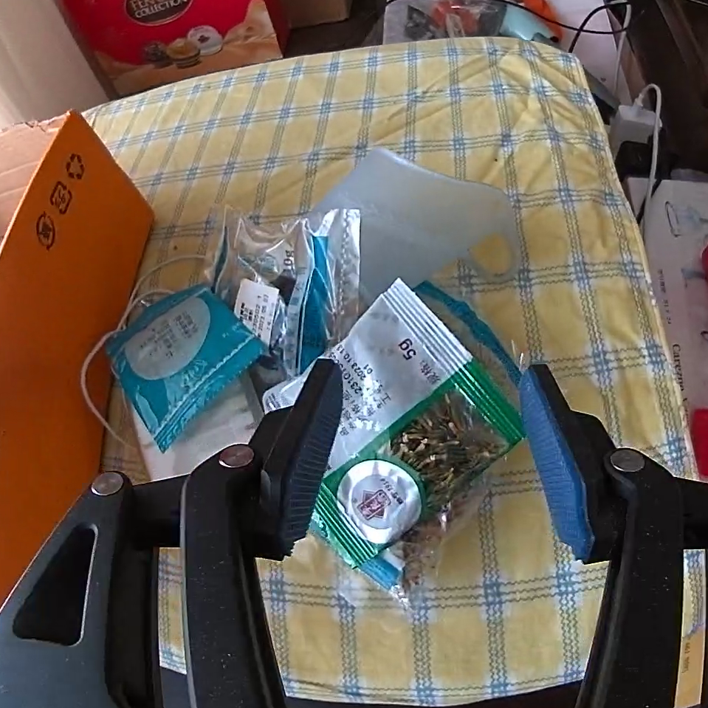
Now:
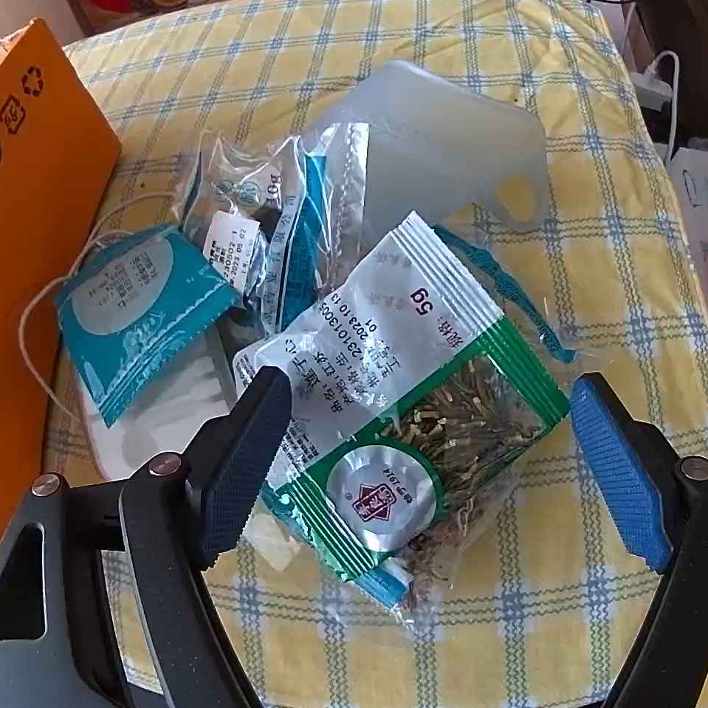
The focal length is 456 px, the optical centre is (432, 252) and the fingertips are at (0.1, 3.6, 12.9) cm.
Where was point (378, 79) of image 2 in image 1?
[367, 166]
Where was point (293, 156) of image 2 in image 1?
[302, 235]
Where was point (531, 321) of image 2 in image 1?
[499, 360]
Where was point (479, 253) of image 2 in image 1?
[458, 304]
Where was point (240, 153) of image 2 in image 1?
[259, 230]
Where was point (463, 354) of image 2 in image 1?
[440, 389]
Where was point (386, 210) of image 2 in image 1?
[379, 275]
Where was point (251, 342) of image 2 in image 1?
[276, 382]
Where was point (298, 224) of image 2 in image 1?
[309, 290]
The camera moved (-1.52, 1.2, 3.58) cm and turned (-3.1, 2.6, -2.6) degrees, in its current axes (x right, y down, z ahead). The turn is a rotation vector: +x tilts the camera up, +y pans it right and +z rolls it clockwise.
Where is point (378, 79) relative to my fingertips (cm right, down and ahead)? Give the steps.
Same point in image 1: (367, 166)
Lens distortion: too large to triangulate
Estimated depth ≈ 14.7 cm
Right of the camera ≈ -1.8 cm
Down from the camera ≈ -5.9 cm
Offset = (right, down, depth) − fingertips = (-1.8, -5.9, 14.7) − (0.1, 3.6, 12.9) = (-1.9, -9.5, 1.8) cm
Between the fingers? no
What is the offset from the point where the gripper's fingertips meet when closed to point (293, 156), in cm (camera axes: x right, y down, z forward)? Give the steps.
Same point in image 1: (302, 235)
Lens distortion: too large to triangulate
Estimated depth ≈ 14.0 cm
Right of the camera ≈ -4.5 cm
Down from the camera ≈ -3.1 cm
Offset = (right, down, depth) − fingertips = (-4.5, -3.1, 14.0) − (0.1, 3.6, 12.9) = (-4.6, -6.7, 1.1) cm
Between the fingers? no
